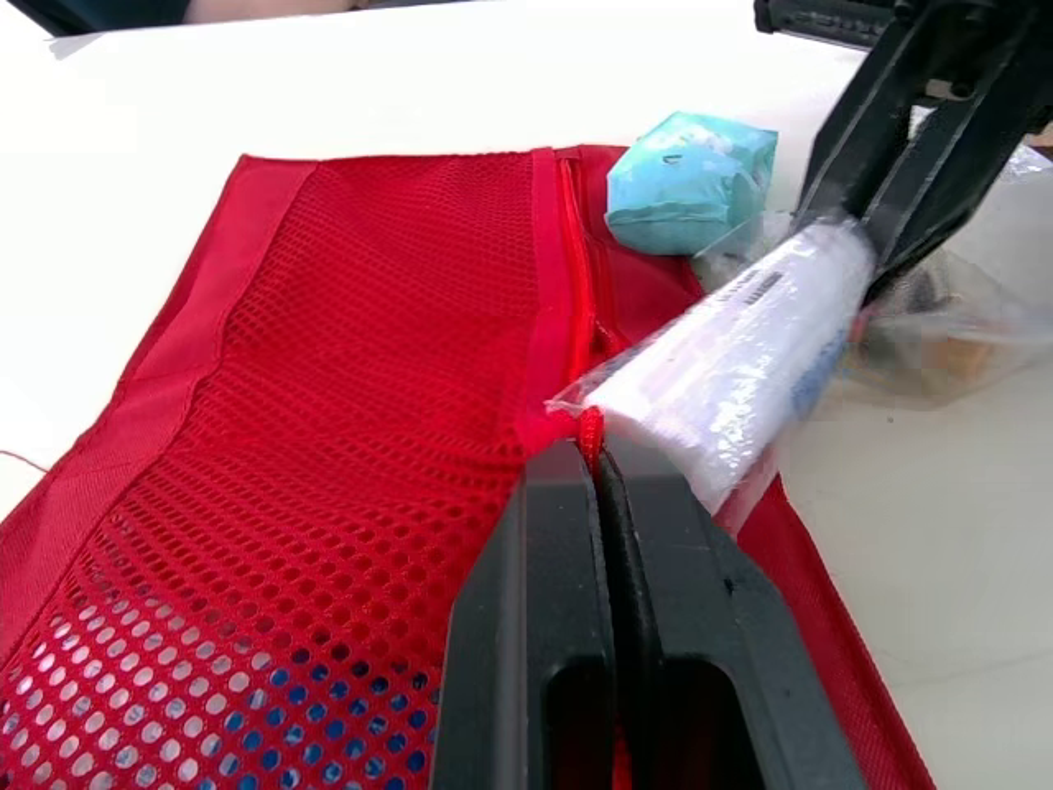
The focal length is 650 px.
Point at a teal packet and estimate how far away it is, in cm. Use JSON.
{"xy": [693, 180], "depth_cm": 20.2}
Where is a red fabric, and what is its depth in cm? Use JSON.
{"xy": [232, 575], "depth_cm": 12.0}
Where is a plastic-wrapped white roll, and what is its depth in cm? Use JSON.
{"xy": [741, 369], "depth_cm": 10.5}
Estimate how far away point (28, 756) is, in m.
0.104
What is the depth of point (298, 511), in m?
0.130
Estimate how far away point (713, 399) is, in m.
0.102
